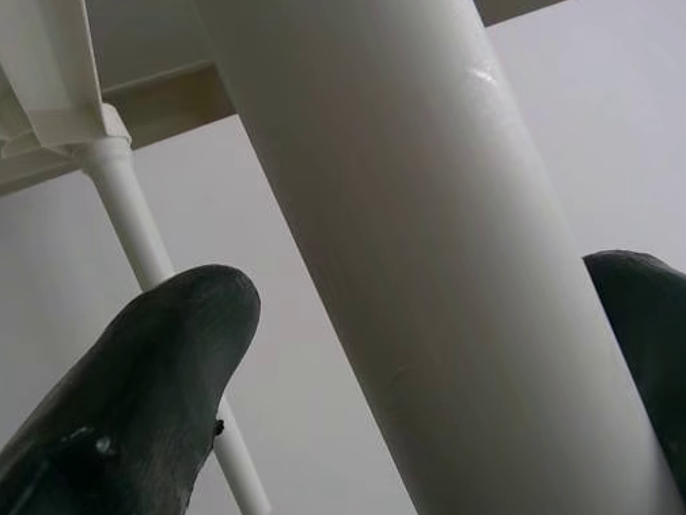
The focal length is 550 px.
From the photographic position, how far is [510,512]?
6.3 centimetres

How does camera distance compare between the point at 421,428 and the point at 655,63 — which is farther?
the point at 655,63

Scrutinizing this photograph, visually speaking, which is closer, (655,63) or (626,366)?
(626,366)

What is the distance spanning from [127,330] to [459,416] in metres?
0.043

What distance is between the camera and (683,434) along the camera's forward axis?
6.3 centimetres

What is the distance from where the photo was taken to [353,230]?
6.2 cm

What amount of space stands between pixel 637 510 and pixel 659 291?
0.027m

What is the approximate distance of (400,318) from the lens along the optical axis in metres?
0.063

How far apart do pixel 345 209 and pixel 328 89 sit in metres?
0.013

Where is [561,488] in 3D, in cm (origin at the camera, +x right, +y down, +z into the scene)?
(2.4, 2.6, 6.2)

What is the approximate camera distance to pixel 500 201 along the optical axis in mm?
61

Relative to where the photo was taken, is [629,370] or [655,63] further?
[655,63]

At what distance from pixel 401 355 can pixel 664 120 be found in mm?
835

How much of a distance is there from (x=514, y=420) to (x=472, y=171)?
28mm

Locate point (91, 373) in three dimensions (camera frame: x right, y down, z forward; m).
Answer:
(-0.029, 0.013, 0.066)

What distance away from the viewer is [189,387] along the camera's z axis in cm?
7.4

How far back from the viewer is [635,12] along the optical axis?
2.473 feet

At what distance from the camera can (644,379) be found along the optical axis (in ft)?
0.226

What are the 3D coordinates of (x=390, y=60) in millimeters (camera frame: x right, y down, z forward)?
(5, -22, 60)

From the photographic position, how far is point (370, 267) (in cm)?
6.3
